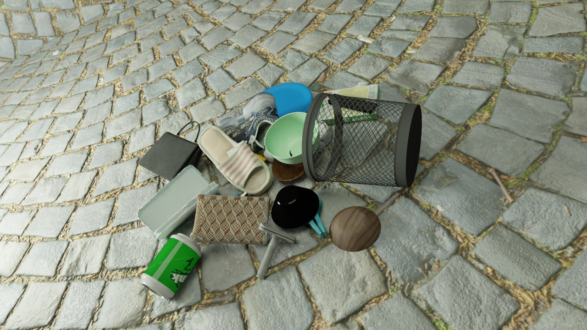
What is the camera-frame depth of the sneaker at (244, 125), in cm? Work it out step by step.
Opposite edges: (263, 92), (237, 142)
Physical size across the view ≈ 16.3 cm
Size in pixels = √((263 − 237)² + (142 − 92)²) = 56 px
Focal length ≈ 420 px
Distance from the camera = focal length × physical size / size in pixels = 420 × 16.3 / 56 = 122.2 cm
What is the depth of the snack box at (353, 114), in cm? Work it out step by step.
Opposite edges: (321, 105), (378, 98)
Physical size across the view ≈ 16.6 cm
Size in pixels = √((378 − 321)² + (105 − 98)²) = 57 px
Distance from the camera = focal length × physical size / size in pixels = 420 × 16.6 / 57 = 122.3 cm
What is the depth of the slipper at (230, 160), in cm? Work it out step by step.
Opposite edges: (206, 128), (265, 191)
Physical size across the view ≈ 23.7 cm
Size in pixels = √((265 − 206)² + (191 − 128)²) = 86 px
Distance from the camera = focal length × physical size / size in pixels = 420 × 23.7 / 86 = 115.7 cm
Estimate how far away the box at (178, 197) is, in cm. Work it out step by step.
Opposite edges: (148, 226), (204, 177)
Physical size across the view ≈ 19.9 cm
Size in pixels = √((204 − 148)² + (226 − 177)²) = 74 px
Distance from the camera = focal length × physical size / size in pixels = 420 × 19.9 / 74 = 112.9 cm
